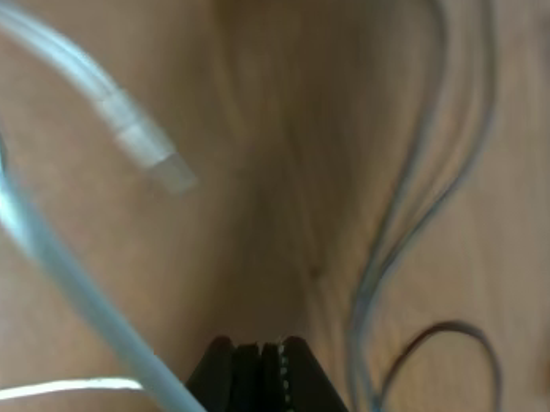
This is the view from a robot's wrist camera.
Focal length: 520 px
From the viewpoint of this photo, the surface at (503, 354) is forty-one centimetres away.
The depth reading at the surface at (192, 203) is twenty-six centimetres.
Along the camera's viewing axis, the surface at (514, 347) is forty-two centimetres out.
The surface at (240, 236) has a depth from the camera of twenty-eight centimetres.
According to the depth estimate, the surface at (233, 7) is twenty-five centimetres from the camera.
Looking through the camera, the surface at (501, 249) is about thirty-nine centimetres away.
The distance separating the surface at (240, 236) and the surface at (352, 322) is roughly ten centimetres.
